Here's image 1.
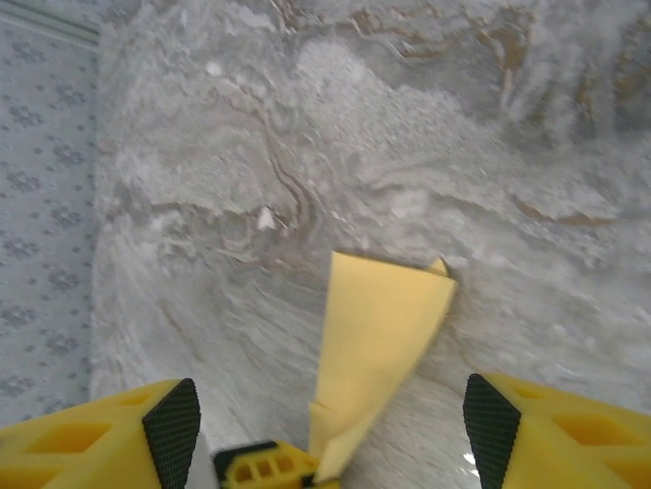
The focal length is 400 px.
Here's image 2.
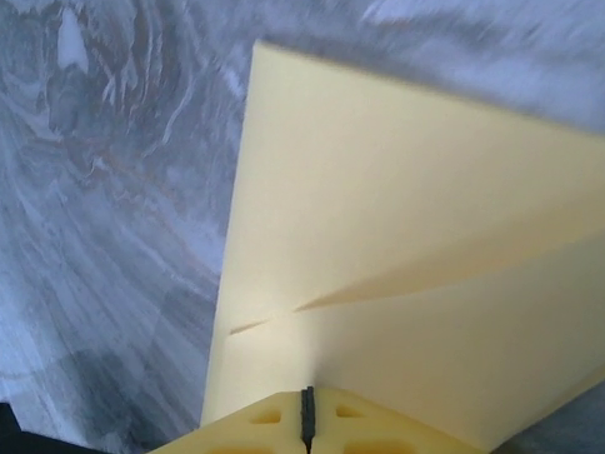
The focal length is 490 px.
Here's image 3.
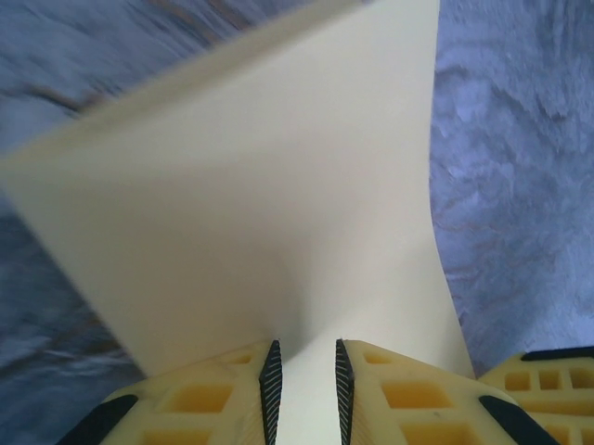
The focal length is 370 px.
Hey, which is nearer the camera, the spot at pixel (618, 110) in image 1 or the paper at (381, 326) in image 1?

the spot at pixel (618, 110) in image 1

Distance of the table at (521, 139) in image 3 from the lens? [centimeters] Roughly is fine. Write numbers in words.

sixteen centimetres

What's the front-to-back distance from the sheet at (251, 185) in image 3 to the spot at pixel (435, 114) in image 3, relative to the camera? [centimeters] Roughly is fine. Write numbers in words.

four centimetres

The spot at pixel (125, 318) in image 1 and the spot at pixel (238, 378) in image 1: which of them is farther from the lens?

the spot at pixel (125, 318) in image 1

